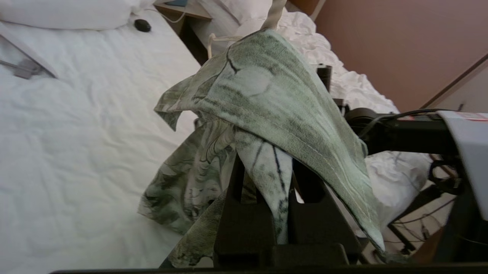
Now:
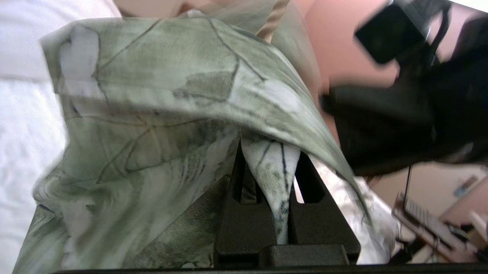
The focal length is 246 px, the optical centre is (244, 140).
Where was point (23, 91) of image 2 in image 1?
[93, 41]
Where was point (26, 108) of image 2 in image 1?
[100, 58]
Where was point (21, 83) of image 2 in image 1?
[89, 33]
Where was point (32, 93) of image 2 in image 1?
[100, 43]
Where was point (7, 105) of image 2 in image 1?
[86, 56]
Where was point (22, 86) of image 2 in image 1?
[91, 36]
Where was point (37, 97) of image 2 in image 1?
[105, 47]
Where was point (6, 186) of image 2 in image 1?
[107, 129]
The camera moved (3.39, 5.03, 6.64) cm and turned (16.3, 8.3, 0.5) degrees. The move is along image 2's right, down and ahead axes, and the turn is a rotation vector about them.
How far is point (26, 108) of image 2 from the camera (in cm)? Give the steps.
Same point in image 1: (100, 58)
Lens distortion: small
Corrected for the turn = (100, 58) rotated by (-16.3, -8.3, -0.5) degrees = (57, 128)
Shift in x = 57 − 26 = 31 px
Pixels from centre = 57 − 244 = -187 px
Depth = (focal length × move right − pixels from centre × move ahead) / shift = (246 × 3.39 − (-187) × 6.64) / 31 = (833.94 − (-1241.68)) / 31 = 2075.62 / 31 = 67.0 cm
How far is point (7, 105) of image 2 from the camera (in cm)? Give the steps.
Same point in image 1: (86, 56)
Lens distortion: small
Corrected for the turn = (86, 56) rotated by (-16.3, -8.3, -0.5) degrees = (41, 126)
Shift in x = 41 − 7 = 34 px
Pixels from centre = 41 − 244 = -203 px
Depth = (focal length × move right − pixels from centre × move ahead) / shift = (246 × 3.39 − (-203) × 6.64) / 34 = (833.94 − (-1347.92)) / 34 = 2181.86 / 34 = 64.2 cm
